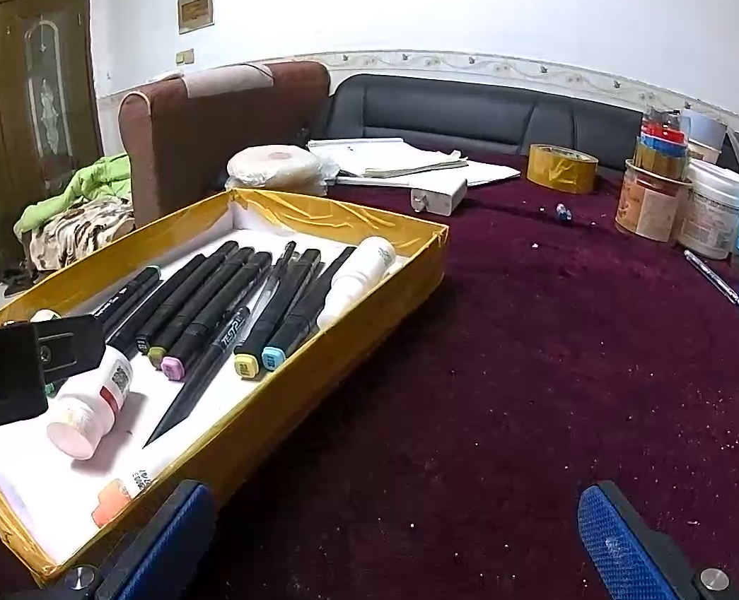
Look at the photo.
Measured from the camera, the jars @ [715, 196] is 14.7 inches away.
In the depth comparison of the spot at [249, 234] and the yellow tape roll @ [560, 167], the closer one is the spot at [249, 234].
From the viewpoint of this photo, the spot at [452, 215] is 17.8 inches away.
